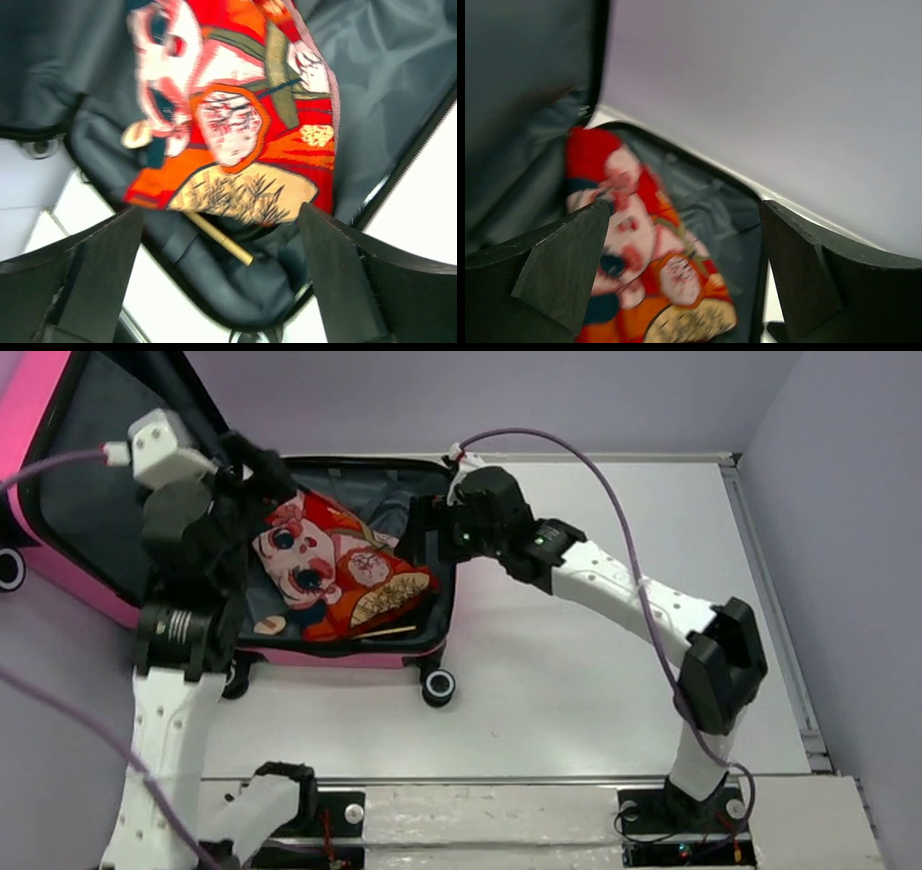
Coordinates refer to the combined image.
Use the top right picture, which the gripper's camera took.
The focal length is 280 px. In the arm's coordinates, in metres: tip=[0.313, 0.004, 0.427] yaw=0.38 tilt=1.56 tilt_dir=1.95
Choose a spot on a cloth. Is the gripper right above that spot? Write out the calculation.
Cloth: at (632, 250)
Spot straight below the gripper: (593, 323)
Error right in the image: about 0.034 m
Error up in the image: about 0.102 m
Image right, in the arm's axes = (cos(yaw), sin(yaw)) = (cos(0.38), sin(0.38)) = (0.929, 0.371)
Image up, in the arm's axes = (-sin(yaw), cos(yaw)) = (-0.371, 0.929)
Move = error right * image right + error up * image up = 0.034 * (0.929, 0.371) + 0.102 * (-0.371, 0.929) = (-0.006, 0.107) m
Target = tip + move = (0.313, 0.004) + (-0.006, 0.107) = (0.307, 0.111) m
Distance to move = sqrt((-0.006)^2 + 0.107^2) = 0.107 m
Lined up (within 0.02 m)? 0.107 >= 0.02, so no
